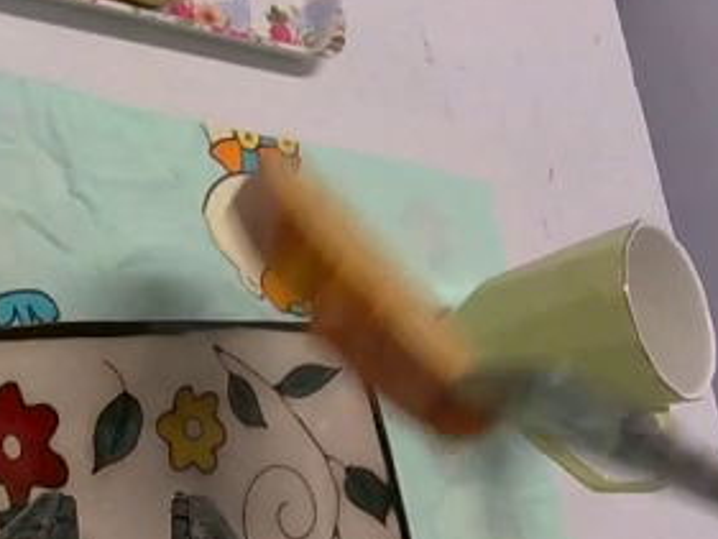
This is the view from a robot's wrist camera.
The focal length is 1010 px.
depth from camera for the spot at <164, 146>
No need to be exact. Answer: 17 in
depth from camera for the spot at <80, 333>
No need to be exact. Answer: 13 in
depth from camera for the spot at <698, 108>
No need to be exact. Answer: 34 in
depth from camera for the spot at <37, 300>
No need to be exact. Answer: 14 in
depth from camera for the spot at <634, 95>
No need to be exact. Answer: 33 in
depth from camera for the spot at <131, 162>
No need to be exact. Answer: 16 in
